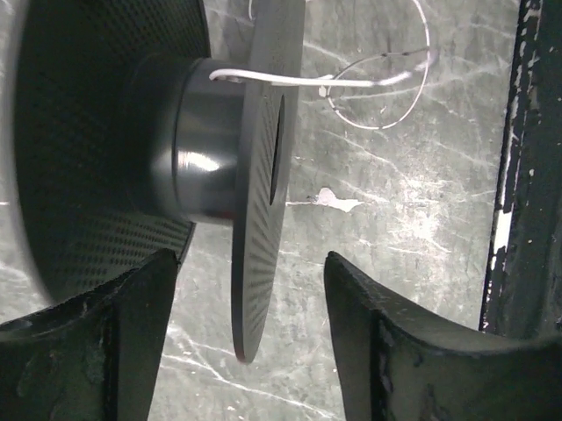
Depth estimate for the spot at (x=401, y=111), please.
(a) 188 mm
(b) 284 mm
b

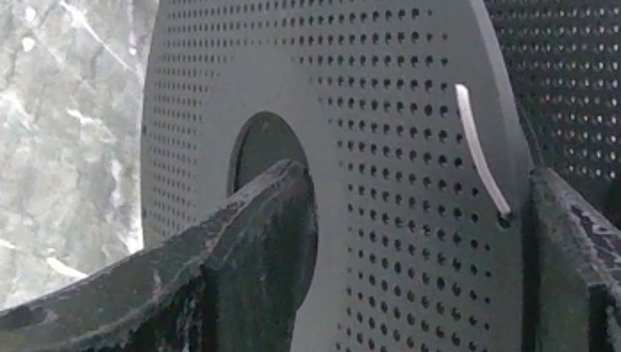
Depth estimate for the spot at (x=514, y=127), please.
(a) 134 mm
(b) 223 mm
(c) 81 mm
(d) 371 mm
a

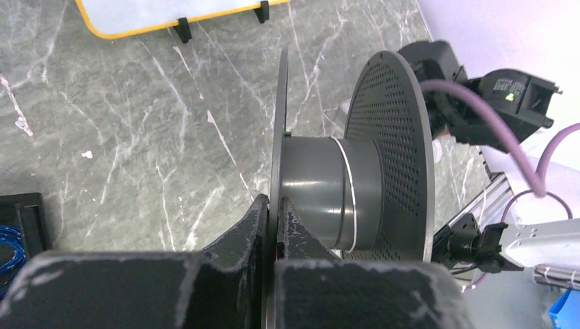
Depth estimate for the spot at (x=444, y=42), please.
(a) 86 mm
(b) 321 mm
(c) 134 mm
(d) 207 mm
b

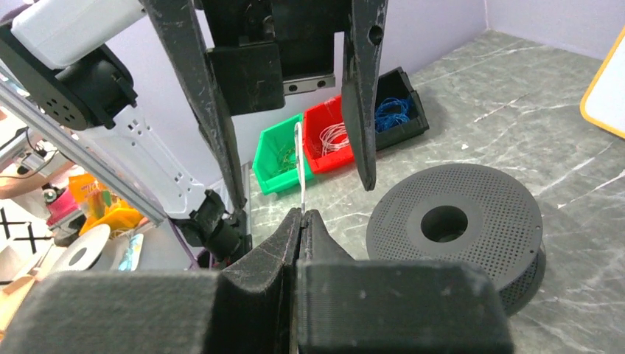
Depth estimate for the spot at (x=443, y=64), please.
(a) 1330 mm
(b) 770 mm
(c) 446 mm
b

